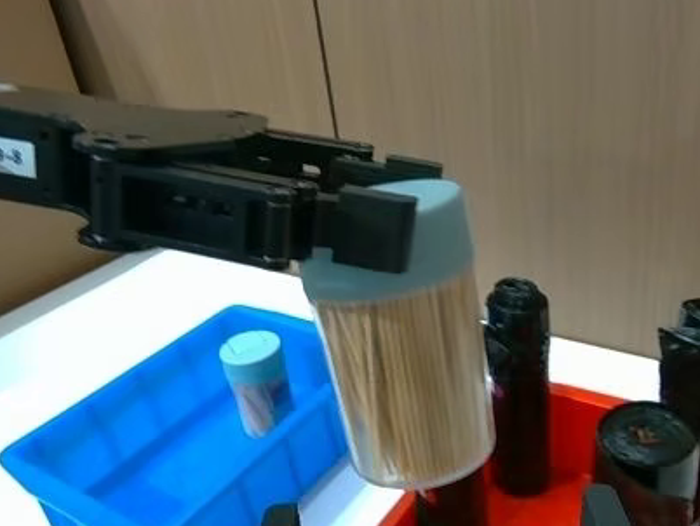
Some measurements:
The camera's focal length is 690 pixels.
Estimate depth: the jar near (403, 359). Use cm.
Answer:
The camera is 18.5 cm from the jar near (403, 359).
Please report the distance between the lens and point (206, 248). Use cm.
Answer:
16.6 cm, roughly.
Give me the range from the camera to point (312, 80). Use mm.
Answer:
Roughly 713 mm from the viewpoint.
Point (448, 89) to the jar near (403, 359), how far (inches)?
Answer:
Looks like 18.9 in.
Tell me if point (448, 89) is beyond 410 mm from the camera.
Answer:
Yes.
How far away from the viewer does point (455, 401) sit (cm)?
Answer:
Close to 19.2 cm.
